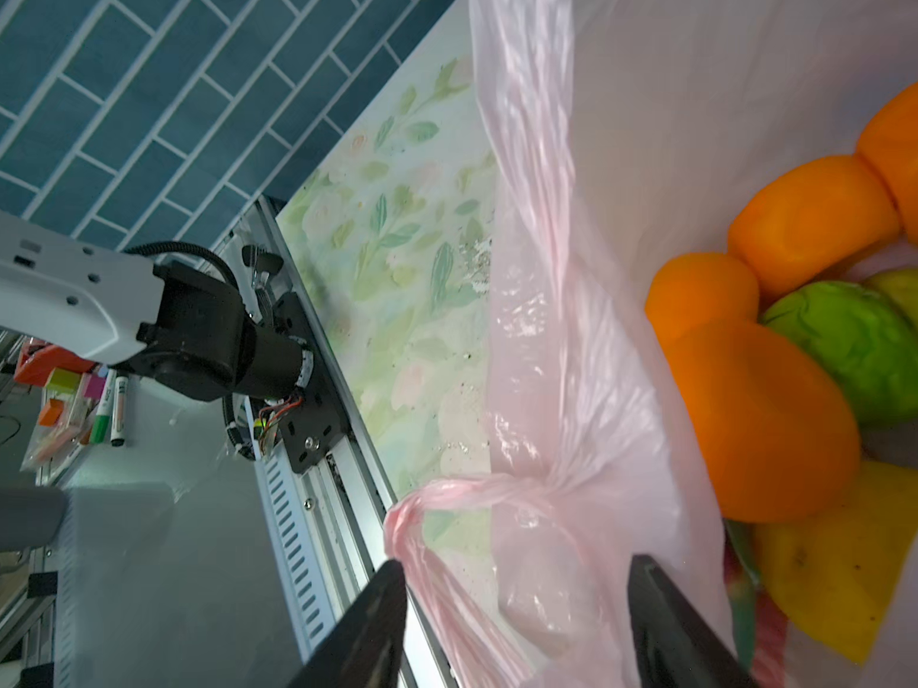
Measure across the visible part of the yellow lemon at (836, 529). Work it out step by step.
True size ≈ 7.1 cm
Opposite edges: (794, 625), (868, 460)
Size in pixels = √((868 - 794)² + (625 - 460)²) = 181 px
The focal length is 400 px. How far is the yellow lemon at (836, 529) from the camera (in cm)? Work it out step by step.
Depth = focal length × true size / size in pixels = 400 × 7.1 / 181 = 15.7 cm
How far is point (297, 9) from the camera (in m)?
0.478
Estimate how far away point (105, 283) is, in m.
0.265
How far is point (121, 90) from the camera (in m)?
0.442
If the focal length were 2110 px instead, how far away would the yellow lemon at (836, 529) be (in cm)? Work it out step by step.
Depth = focal length × true size / size in pixels = 2110 × 7.1 / 181 = 82.8 cm
